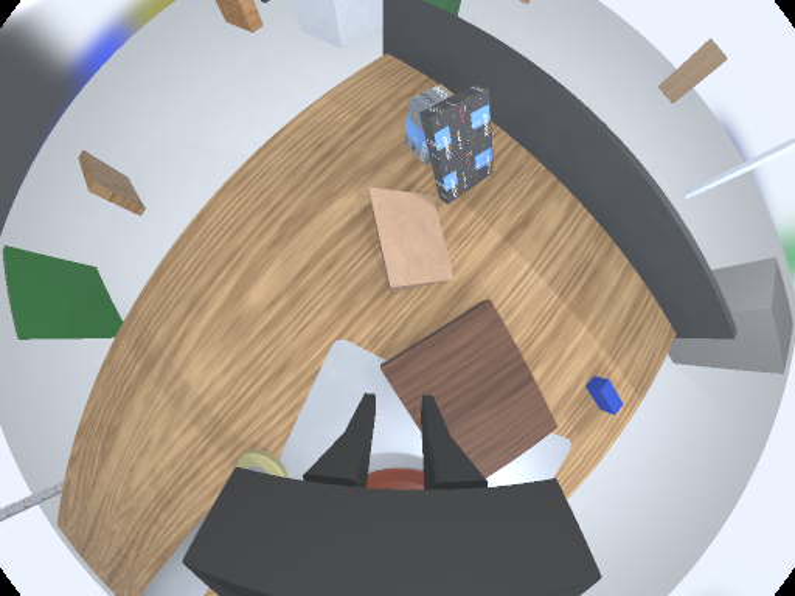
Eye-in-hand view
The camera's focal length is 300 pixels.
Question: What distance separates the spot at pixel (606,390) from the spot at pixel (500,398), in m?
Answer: ~0.194m

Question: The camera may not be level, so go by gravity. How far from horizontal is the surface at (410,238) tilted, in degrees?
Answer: ~36 degrees

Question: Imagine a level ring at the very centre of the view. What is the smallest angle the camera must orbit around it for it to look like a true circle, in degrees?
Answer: ~5 degrees

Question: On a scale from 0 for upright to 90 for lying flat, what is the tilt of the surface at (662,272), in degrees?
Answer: ~0 degrees

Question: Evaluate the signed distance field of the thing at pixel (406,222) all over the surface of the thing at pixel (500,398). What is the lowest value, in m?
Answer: ~0.049m

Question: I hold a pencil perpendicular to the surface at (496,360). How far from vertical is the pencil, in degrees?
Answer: ~0 degrees

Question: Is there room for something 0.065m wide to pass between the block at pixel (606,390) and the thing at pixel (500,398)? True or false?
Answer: true

